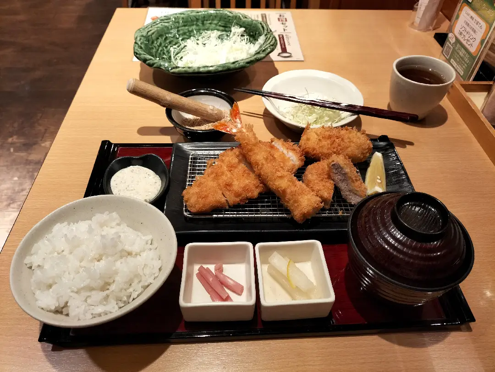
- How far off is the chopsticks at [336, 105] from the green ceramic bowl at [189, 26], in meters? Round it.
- 0.28 meters
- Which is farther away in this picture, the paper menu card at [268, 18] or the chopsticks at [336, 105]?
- The paper menu card
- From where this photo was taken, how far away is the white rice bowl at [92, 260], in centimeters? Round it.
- 36 centimeters
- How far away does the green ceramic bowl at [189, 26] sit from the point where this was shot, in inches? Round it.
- 26 inches
